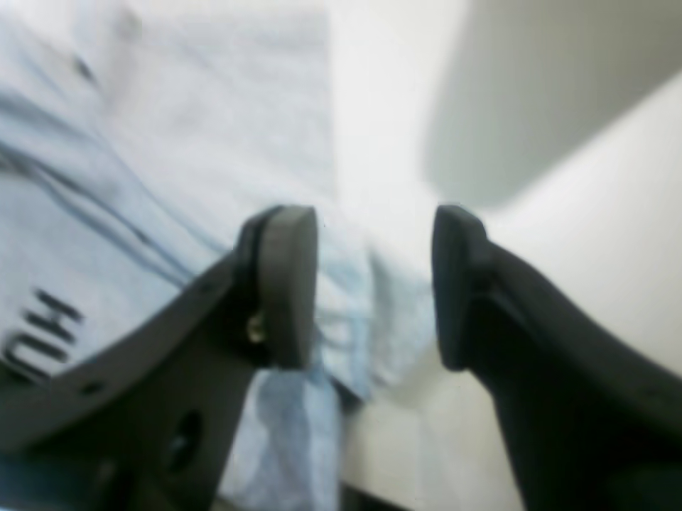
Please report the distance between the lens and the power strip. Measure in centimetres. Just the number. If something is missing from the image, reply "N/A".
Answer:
N/A
i need the depth for the surface at column 365, row 460
Measure in centimetres. Just the number.
Answer:
21.9
The lettering closer than 40 cm to the lens? Write 1 for yes and 0 for no. If something is missing from the image, reply "N/A".
Answer:
1
Please give distance of the surface at column 315, row 65 from the surface at column 20, row 156. Measure in centimetres. Just the number.
Answer:
18.0
